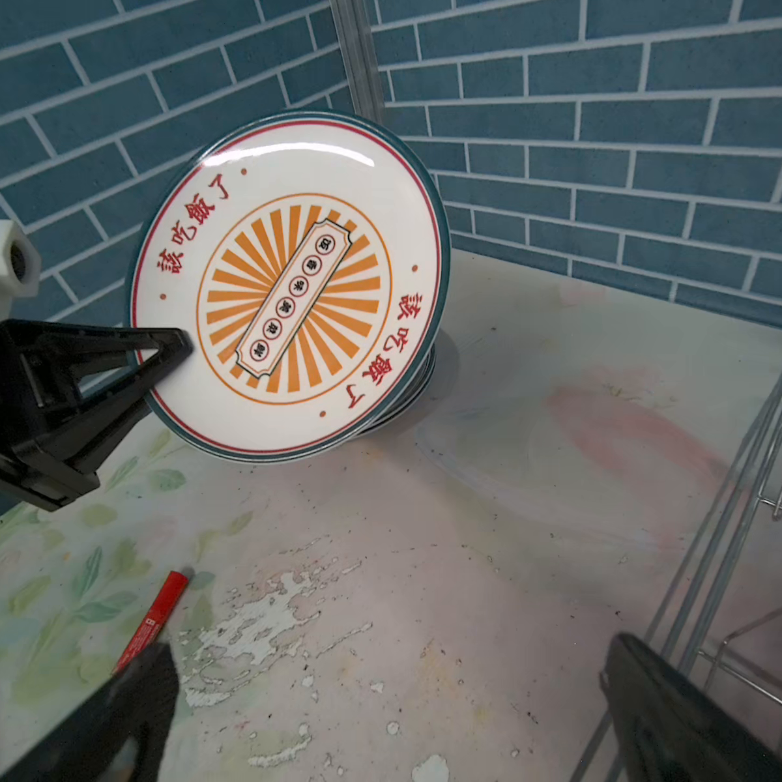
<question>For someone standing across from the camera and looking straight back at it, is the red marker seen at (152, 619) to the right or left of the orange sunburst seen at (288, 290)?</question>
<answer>Right.</answer>
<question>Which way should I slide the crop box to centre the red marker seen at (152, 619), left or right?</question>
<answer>Left.</answer>
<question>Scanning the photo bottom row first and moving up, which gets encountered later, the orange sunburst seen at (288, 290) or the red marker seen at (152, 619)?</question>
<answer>The orange sunburst.</answer>
